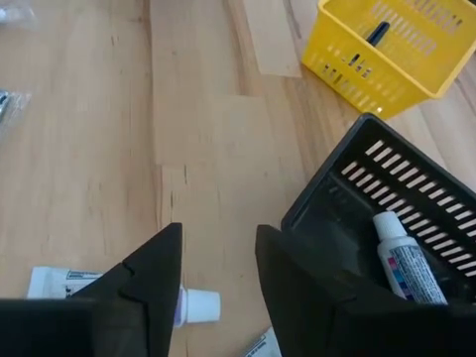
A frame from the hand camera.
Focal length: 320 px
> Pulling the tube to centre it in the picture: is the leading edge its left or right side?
Left.
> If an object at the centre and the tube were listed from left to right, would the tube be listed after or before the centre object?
After.
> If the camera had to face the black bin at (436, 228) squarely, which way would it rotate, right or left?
Right.
